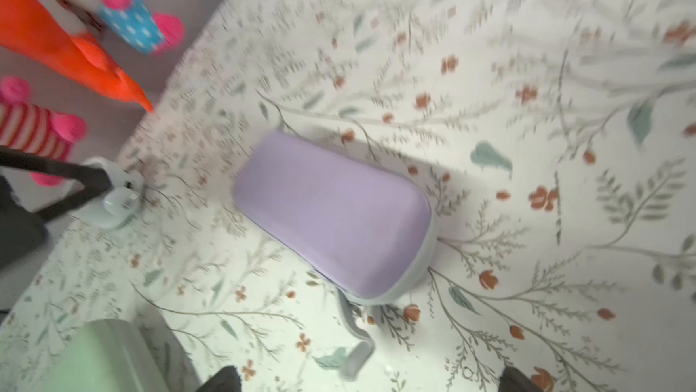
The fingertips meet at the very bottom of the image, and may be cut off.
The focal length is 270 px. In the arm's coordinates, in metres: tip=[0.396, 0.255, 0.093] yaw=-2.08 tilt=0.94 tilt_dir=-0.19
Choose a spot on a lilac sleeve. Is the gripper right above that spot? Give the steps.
Lilac sleeve: pixel (329, 218)
Where the gripper would land: (423, 373)
Offset right in the image ≈ -0.046 m
Offset up in the image ≈ 0.087 m
Image right, in the arm's axes = (cos(yaw), sin(yaw)) = (cos(-2.08), sin(-2.08)) = (-0.487, -0.873)
Image up, in the arm's axes = (-sin(yaw), cos(yaw)) = (0.873, -0.487)
Move = offset right × image right + offset up × image up = -0.046 × (-0.487, -0.873) + 0.087 × (0.873, -0.487) = (0.098, -0.002) m
New position = tip + move = (0.396, 0.255) + (0.098, -0.002) = (0.494, 0.253) m
Length of the move = √(0.098² + (-0.002)²) = 0.098 m
Lined up (within 0.02 m)? 0.098 ≥ 0.02, so no
